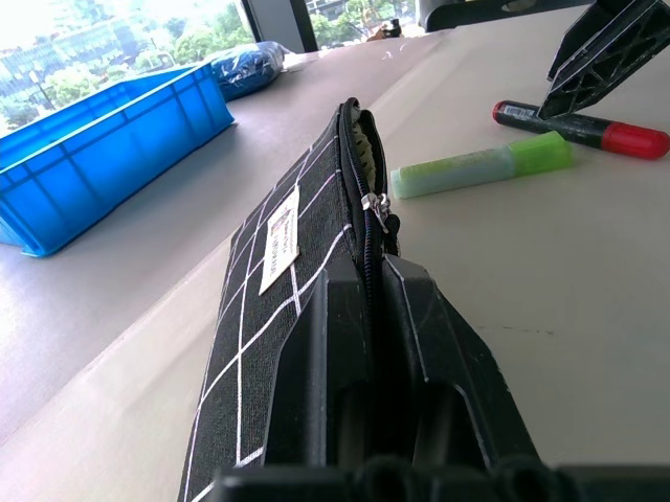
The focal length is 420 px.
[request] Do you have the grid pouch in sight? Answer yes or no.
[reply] yes
